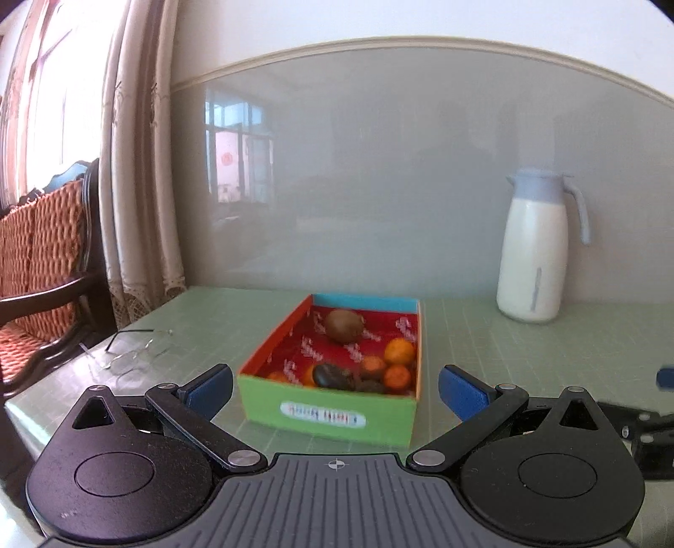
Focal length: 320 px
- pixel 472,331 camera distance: 466 mm
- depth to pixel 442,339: 447 mm
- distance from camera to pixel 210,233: 713 mm
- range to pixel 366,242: 630 mm
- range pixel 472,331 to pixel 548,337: 133 mm
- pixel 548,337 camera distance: 422 mm
